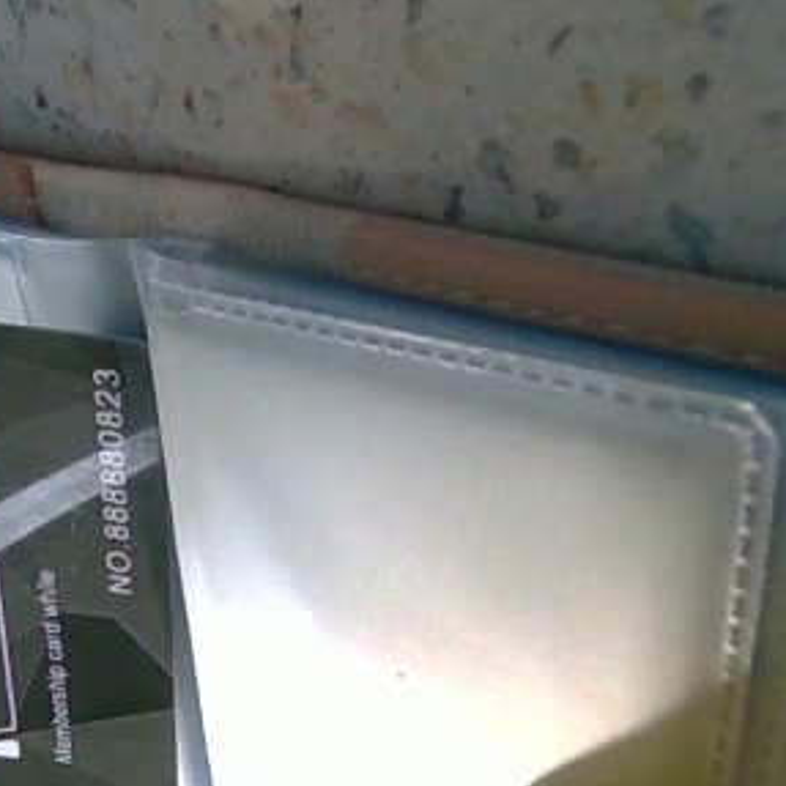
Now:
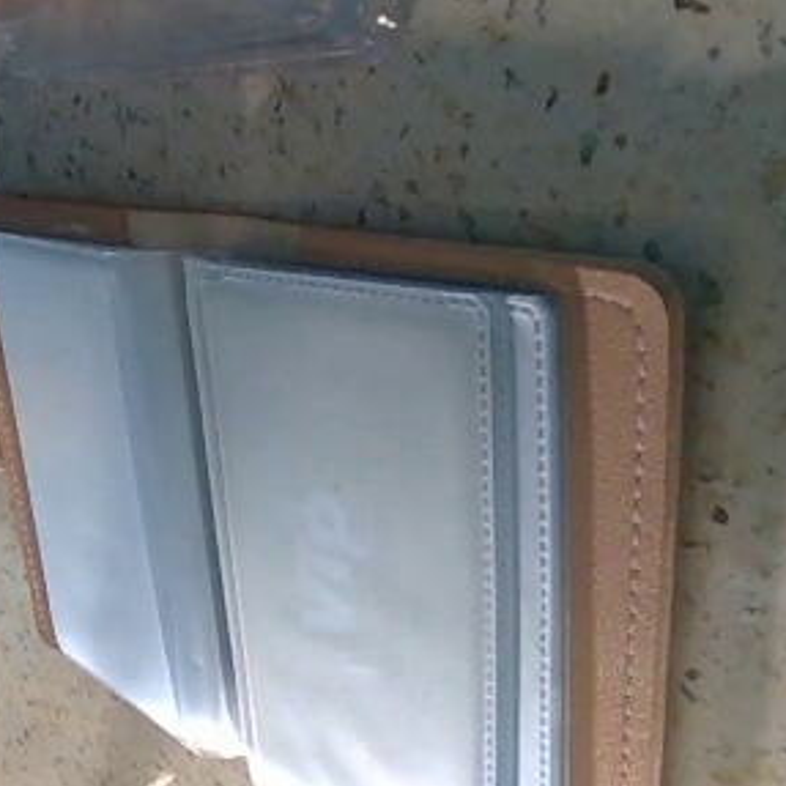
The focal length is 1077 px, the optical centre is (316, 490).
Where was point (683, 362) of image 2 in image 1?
out of view
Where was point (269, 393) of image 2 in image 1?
[285, 510]
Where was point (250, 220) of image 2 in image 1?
[242, 193]
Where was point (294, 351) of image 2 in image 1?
[331, 453]
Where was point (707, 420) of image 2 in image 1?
out of view
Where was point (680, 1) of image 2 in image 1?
out of view
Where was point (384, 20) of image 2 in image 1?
out of view
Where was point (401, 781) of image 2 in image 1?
out of view
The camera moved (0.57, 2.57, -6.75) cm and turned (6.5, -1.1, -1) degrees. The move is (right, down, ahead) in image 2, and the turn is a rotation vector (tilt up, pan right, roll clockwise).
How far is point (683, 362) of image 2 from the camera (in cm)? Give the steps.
Match in image 1: out of view, so can't triangulate
Depth ≈ 11.4 cm
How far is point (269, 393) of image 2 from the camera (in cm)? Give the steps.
Match in image 1: (285, 510)
Lens distortion: small
With the camera's turn undone = (285, 510) rotated by (-6.5, 1.1, 1) degrees = (304, 633)
Disparity in y = 633 - 393 = 240 px
Pixels from centre = 633 - 490 = 143 px
Depth = (focal length × move down - pixels from centre × move ahead) / disparity = (1077 × 2.57 - 143 × (-6.75)) / 240 = (2767.89 - (-965.25)) / 240 = 3733.14 / 240 = 15.6 cm
